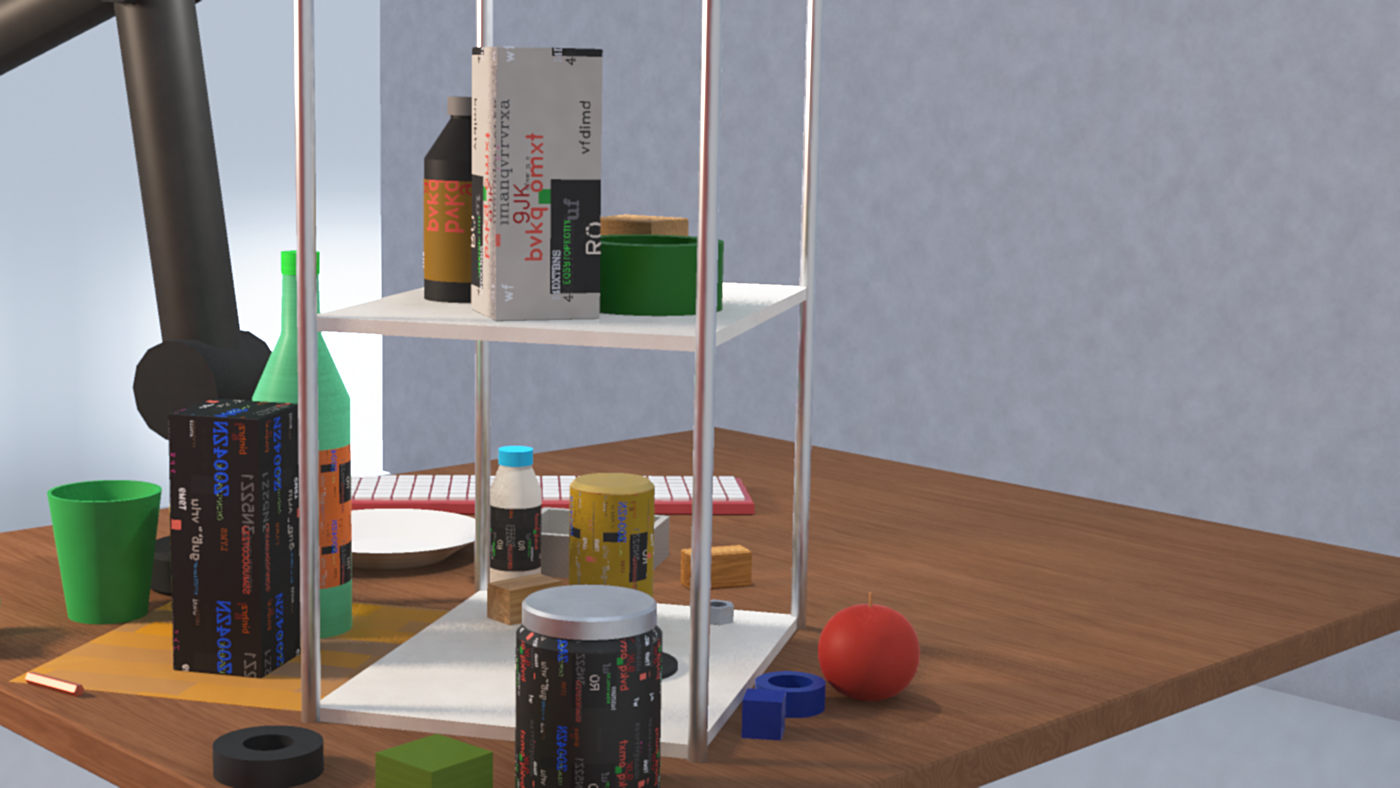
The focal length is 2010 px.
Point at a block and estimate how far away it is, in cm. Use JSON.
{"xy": [724, 567], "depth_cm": 175.6}
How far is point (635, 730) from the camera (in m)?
1.21
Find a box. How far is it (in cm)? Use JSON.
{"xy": [536, 182], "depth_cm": 132.4}
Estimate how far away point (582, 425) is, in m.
6.31
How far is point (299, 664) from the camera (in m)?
1.51
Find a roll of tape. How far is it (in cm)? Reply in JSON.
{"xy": [797, 690], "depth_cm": 140.5}
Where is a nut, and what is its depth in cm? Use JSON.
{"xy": [721, 612], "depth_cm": 160.3}
